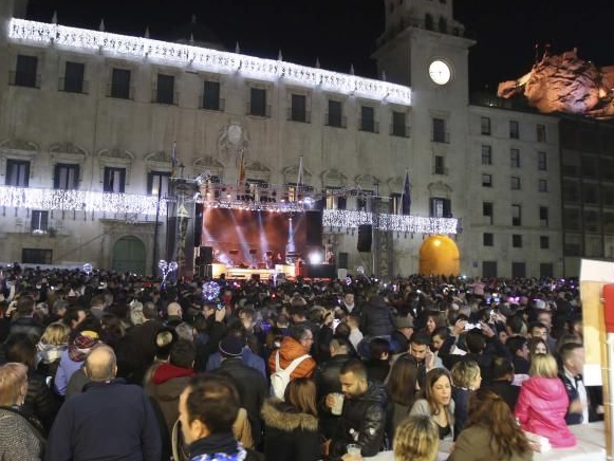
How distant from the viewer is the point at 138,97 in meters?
32.8

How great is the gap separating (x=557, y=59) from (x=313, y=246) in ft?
149

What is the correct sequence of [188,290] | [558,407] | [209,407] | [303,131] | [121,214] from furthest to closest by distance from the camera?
[303,131], [121,214], [188,290], [558,407], [209,407]

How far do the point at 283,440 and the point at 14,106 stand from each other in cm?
3154

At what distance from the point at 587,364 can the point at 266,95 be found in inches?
1327

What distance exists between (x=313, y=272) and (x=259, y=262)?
514cm

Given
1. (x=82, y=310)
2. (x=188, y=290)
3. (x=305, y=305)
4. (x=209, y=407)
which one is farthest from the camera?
(x=188, y=290)

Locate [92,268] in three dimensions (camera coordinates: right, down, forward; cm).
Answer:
(-1128, 197, 2815)

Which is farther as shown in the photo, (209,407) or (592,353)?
(592,353)

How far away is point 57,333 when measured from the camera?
235 inches

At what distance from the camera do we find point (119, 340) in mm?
6497

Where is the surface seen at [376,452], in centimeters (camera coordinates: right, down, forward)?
(53, 171, 432)

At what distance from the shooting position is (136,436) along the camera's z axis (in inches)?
150

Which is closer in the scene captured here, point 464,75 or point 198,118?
point 198,118

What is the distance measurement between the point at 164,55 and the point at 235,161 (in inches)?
308

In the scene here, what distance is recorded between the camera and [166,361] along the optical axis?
5272mm

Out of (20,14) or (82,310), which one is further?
(20,14)

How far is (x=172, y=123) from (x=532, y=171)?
30191mm

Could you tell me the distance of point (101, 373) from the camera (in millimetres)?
3782

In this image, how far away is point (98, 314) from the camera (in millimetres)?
8745

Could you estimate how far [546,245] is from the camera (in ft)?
154

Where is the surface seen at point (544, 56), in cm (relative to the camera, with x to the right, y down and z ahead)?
(2576, -1898, 6204)

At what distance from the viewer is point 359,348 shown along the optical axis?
789 centimetres
